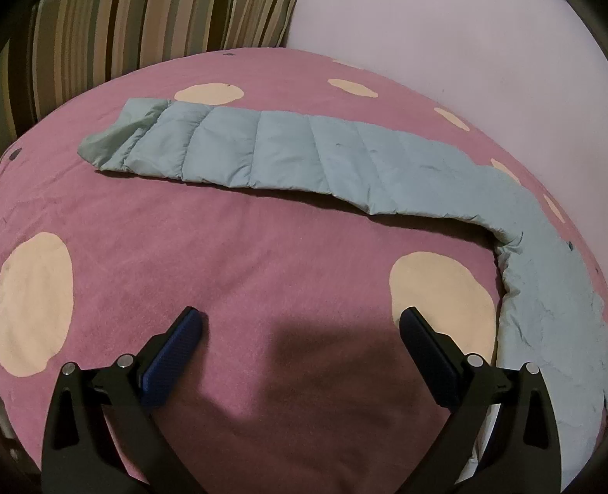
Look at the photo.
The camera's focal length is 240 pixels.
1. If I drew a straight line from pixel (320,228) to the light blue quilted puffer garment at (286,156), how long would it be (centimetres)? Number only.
6.3
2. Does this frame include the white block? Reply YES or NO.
NO
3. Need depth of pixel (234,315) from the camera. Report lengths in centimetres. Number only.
10.5
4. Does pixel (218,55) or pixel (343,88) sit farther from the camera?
pixel (218,55)
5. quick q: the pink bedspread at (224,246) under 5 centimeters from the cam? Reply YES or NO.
NO
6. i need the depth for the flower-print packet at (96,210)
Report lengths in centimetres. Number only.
no flower-print packet visible
